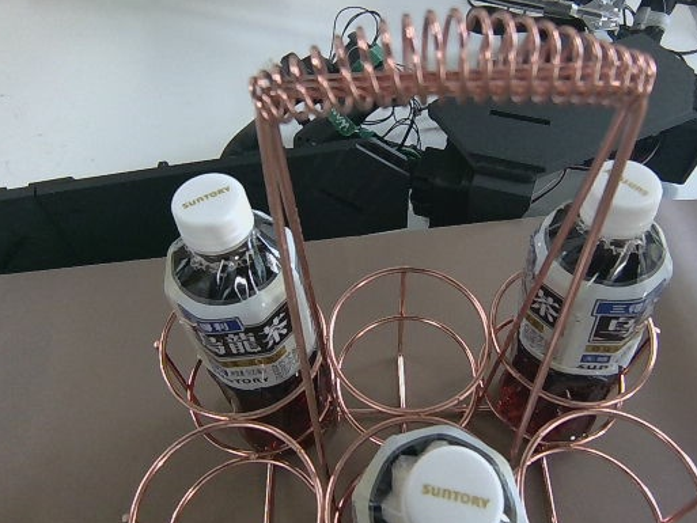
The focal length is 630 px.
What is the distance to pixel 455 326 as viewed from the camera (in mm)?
462

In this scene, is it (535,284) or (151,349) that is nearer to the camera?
(535,284)

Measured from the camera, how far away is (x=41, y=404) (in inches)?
17.36

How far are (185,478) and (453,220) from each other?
0.302 m

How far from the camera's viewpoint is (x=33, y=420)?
1.427 ft

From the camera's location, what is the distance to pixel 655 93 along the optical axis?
0.552m

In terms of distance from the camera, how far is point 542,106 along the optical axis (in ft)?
1.809

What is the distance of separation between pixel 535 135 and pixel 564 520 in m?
0.306

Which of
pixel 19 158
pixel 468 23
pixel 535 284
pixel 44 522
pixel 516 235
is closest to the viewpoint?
pixel 468 23

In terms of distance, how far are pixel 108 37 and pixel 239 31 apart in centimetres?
17.0

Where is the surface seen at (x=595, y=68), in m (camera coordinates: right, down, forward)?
(0.056, -0.044, 0.141)

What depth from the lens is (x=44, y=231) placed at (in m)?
0.513

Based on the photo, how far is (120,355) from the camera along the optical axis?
0.459 meters

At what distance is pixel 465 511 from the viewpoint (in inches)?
7.32

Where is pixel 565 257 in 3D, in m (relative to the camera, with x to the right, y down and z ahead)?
(0.096, -0.002, 0.274)

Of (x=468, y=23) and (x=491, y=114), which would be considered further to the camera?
(x=491, y=114)

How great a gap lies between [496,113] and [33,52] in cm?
60.9

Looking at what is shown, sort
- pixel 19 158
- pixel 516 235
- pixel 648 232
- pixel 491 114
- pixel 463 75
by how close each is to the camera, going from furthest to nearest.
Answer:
1. pixel 19 158
2. pixel 491 114
3. pixel 516 235
4. pixel 648 232
5. pixel 463 75

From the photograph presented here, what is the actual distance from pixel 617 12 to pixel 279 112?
678mm

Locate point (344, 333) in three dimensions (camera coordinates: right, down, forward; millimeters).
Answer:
(-3, 53, 464)

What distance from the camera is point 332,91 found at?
144mm

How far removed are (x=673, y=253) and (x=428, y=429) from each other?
34.5cm

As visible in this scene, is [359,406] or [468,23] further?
[359,406]
